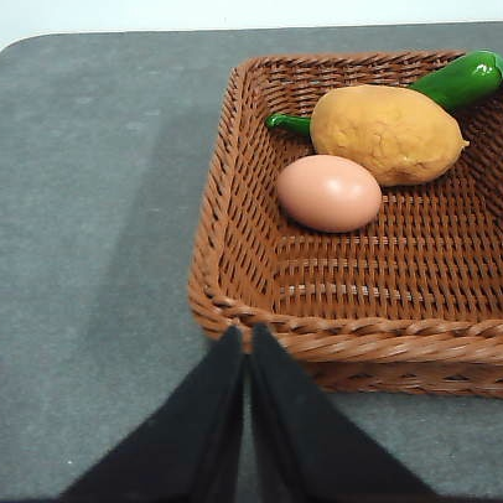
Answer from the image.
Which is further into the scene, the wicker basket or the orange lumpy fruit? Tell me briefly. The orange lumpy fruit, I'd say.
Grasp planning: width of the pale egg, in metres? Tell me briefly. 0.06 metres
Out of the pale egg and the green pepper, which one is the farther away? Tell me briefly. The green pepper, by depth.
